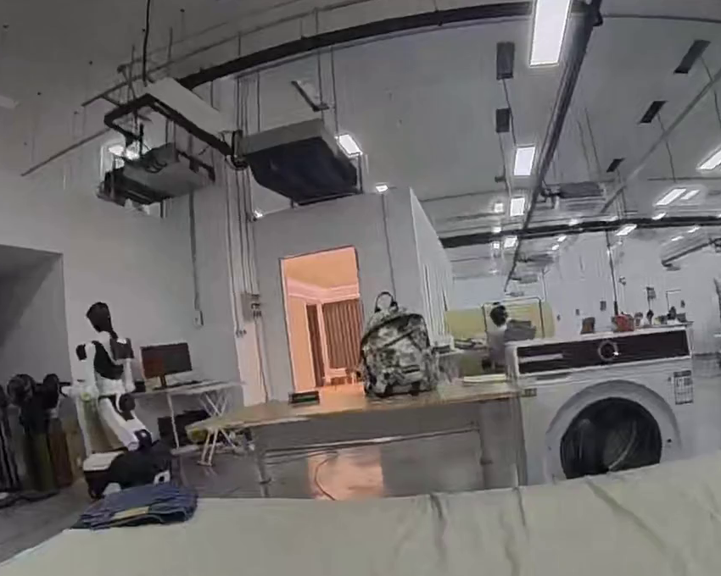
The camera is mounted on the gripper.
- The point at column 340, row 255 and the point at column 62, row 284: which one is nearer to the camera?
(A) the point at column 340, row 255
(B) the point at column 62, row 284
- (B)
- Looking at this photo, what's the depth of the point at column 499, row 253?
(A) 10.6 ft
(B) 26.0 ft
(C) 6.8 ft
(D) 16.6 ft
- (B)
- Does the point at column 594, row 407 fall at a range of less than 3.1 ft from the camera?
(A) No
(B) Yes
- (A)
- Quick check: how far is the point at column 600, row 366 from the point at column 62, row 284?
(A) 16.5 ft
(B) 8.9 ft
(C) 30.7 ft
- (A)
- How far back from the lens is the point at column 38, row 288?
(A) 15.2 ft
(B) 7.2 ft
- (A)
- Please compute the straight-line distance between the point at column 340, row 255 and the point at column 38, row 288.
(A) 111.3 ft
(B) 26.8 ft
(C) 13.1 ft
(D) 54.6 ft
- (C)
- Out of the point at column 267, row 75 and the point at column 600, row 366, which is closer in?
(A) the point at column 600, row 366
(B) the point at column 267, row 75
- (A)
